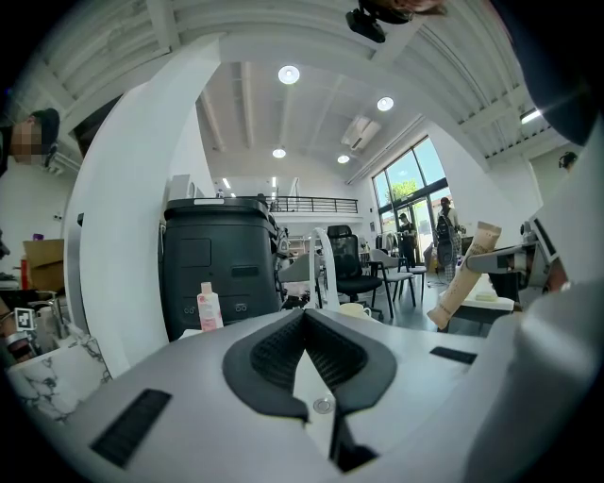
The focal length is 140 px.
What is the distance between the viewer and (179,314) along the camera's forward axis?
1.511ft

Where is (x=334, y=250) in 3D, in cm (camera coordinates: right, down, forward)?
(41.9, 11.2, 180.7)

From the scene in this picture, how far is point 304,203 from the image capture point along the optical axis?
615.5 cm

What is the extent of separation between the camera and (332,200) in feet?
21.00

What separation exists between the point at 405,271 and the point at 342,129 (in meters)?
5.43

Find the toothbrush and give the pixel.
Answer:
(461, 281)

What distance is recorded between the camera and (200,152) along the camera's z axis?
6.853ft

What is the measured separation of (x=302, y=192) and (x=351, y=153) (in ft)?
9.20

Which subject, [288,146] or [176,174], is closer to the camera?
[176,174]

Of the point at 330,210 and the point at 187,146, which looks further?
the point at 330,210

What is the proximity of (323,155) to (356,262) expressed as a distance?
18.793 ft

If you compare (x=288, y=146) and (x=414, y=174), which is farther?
(x=288, y=146)

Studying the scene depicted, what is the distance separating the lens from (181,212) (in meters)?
0.51

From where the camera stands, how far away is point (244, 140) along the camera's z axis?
4883 mm

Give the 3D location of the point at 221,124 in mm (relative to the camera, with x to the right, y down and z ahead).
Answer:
(-2935, -4296, 3893)

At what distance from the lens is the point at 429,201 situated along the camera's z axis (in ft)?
12.13

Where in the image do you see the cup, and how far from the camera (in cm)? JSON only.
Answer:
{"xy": [354, 310], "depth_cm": 44.4}

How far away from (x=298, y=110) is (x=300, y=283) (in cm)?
541.6

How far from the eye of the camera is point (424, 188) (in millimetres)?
3736
